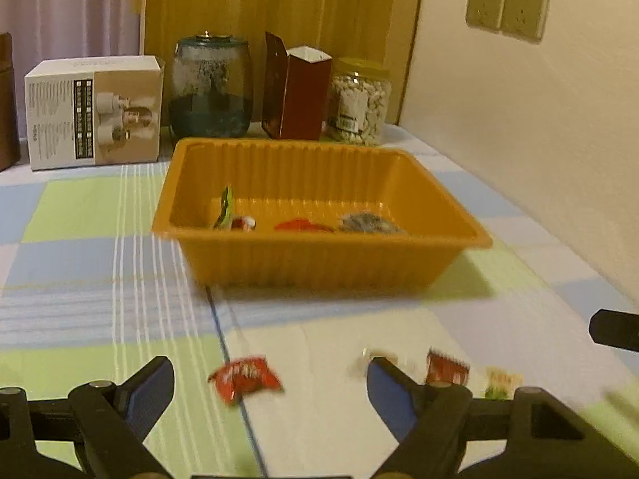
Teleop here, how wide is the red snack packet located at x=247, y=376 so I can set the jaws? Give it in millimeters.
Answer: 24 mm.
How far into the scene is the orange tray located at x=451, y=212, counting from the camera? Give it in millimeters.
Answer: 371 mm.
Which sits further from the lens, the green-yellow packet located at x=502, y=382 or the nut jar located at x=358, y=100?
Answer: The nut jar.
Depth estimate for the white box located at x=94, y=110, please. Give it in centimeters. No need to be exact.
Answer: 49 cm.
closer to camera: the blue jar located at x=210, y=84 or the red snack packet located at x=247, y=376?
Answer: The red snack packet.
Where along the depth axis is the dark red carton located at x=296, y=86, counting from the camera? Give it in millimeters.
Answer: 579 mm.
